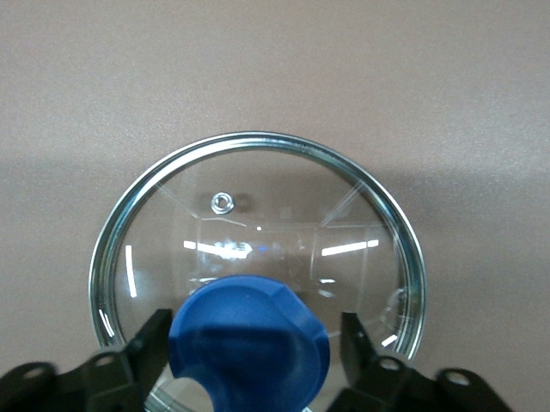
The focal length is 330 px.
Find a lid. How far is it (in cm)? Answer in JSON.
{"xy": [276, 206], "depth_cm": 17.3}
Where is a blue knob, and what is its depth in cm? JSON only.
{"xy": [247, 339], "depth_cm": 12.1}
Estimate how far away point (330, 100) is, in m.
0.17
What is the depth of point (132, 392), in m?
0.09
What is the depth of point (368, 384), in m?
0.10
